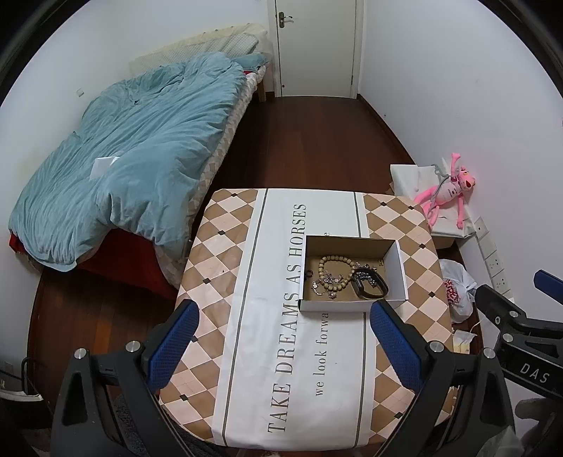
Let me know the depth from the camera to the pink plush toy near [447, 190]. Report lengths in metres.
0.747m
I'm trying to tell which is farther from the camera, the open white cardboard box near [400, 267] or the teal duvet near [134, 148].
the teal duvet
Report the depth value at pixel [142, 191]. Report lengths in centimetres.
39.8cm
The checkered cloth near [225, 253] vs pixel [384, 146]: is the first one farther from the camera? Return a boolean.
false
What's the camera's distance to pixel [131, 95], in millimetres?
1172mm
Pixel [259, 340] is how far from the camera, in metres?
0.349m
